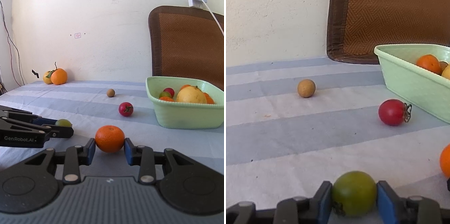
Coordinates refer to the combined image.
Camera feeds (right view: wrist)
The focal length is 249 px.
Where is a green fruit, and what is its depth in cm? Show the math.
Pixel: (353, 193)
Opposite edges: (352, 171), (355, 217)
Span in the image = sqrt((355 - 352)**2 + (217 - 171)**2) = 46 px
Real span ~ 2.8 cm
Depth = focal length * real span / span in the image = 249 * 2.8 / 46 = 15.2 cm
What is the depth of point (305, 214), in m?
0.101
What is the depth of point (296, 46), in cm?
47.4
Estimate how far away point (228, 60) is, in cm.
42.0
